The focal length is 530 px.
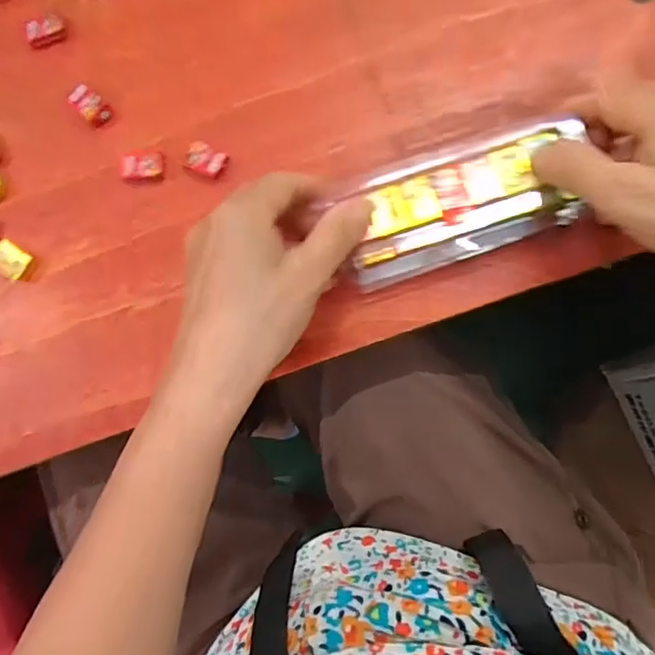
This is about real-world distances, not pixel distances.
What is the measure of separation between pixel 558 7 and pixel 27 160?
1.135 ft

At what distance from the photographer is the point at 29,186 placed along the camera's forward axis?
1.133 feet

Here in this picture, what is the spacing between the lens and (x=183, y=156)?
331 mm

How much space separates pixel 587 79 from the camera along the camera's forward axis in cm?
30.6

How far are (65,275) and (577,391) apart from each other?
706 mm

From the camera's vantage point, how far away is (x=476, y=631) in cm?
29.0

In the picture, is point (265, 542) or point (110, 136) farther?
point (265, 542)

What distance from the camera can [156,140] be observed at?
33.2 cm

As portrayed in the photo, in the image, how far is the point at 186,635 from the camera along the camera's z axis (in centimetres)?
35.1

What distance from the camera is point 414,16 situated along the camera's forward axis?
32.6 centimetres

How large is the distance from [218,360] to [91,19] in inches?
11.08

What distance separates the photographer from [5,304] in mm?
334

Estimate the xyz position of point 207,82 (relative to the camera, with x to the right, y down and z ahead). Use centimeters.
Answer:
(-7.5, -15.3, 33.3)

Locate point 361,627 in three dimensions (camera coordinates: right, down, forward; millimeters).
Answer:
(19, 166, 294)

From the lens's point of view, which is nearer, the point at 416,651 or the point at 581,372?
the point at 416,651

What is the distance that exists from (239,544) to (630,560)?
0.888ft

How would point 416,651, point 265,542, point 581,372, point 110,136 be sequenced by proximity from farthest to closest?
1. point 581,372
2. point 265,542
3. point 110,136
4. point 416,651

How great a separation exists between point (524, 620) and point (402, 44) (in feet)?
1.101

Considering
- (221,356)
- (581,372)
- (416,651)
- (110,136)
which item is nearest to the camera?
(221,356)

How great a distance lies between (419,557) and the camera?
1.092ft

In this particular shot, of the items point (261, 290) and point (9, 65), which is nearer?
point (261, 290)

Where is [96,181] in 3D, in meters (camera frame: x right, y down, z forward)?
(-0.145, -0.091, 0.333)

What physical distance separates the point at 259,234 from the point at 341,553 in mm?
222
